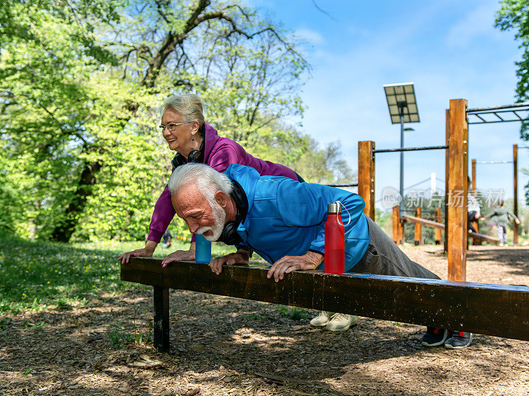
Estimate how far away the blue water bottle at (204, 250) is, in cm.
280.5
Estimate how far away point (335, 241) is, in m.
2.01
